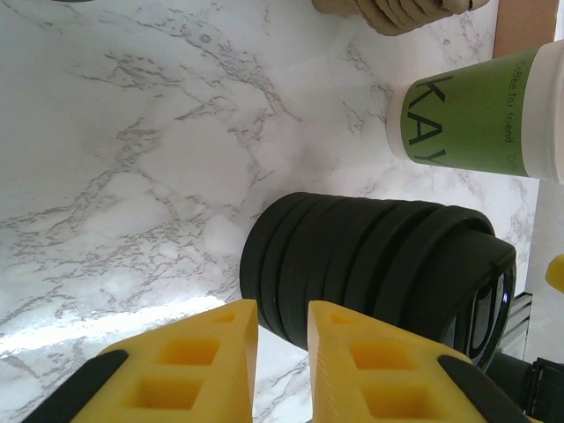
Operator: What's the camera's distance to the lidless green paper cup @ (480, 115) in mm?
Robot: 210 mm
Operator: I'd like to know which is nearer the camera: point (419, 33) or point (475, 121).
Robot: Point (475, 121)
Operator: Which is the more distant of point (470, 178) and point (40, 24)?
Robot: Point (470, 178)
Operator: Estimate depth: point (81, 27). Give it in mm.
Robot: 129 mm
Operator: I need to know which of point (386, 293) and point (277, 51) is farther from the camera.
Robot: Point (277, 51)
